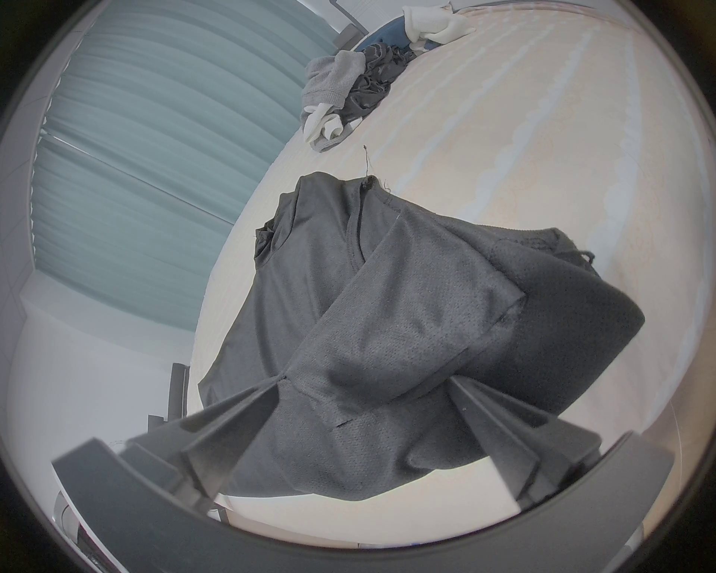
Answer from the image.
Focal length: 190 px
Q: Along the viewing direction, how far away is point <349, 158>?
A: About 25.0 cm
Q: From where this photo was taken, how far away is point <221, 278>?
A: About 71.7 cm
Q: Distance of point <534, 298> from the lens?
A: About 6.4 cm
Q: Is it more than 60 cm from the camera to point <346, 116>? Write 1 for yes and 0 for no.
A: 0
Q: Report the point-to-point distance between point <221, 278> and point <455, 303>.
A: About 88.9 cm
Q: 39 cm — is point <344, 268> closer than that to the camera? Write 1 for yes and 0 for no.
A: 1
